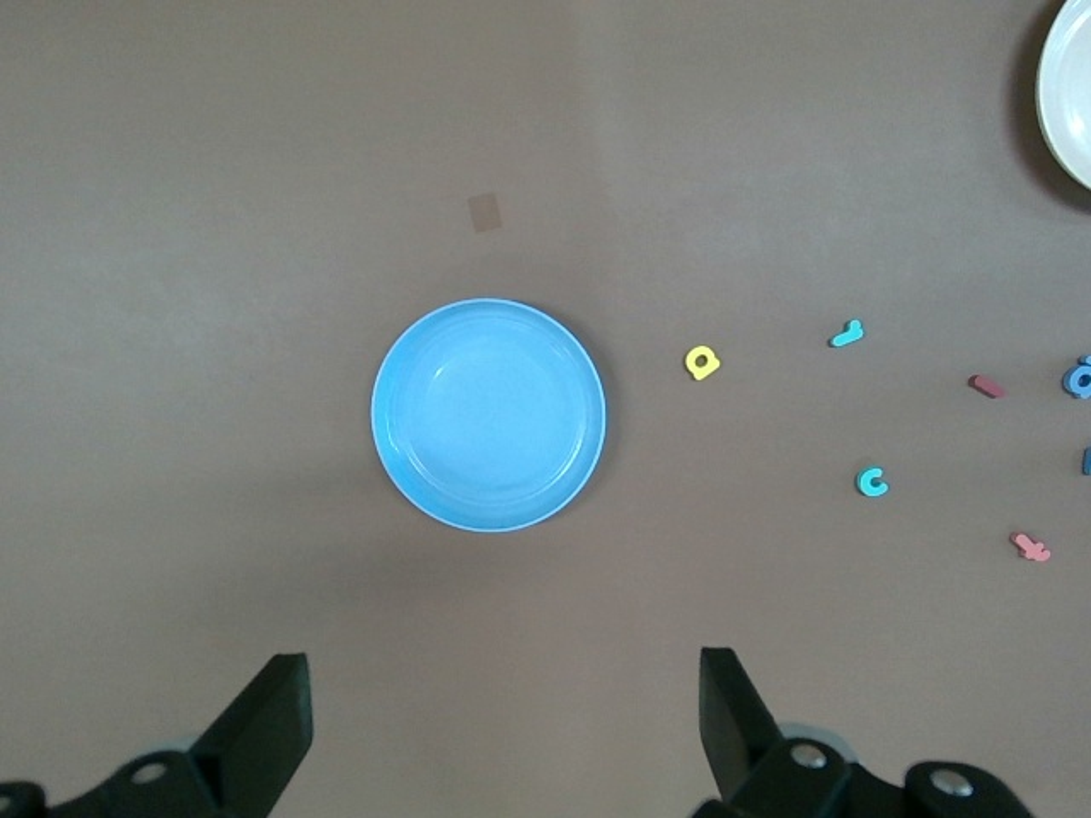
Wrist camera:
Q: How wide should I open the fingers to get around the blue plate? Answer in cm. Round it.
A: Roughly 19 cm
